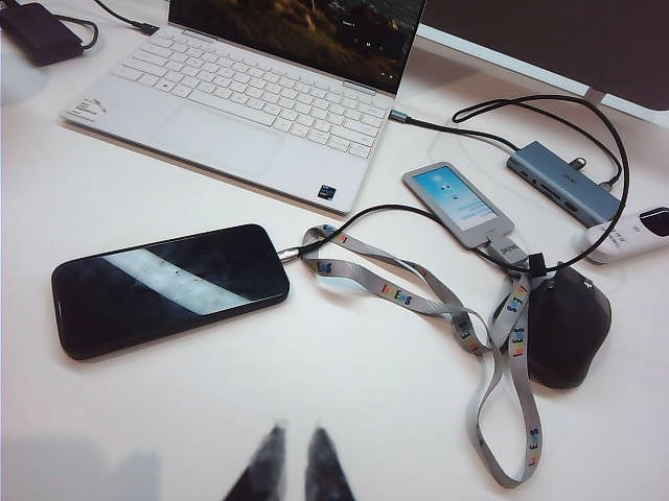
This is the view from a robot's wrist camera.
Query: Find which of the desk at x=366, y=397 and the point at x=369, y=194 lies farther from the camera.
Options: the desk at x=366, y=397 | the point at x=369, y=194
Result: the point at x=369, y=194
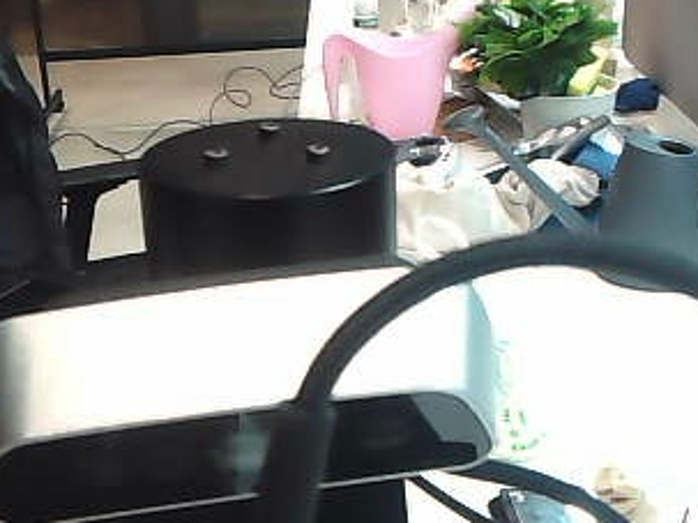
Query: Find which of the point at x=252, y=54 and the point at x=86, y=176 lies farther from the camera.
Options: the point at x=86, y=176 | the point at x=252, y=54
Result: the point at x=252, y=54
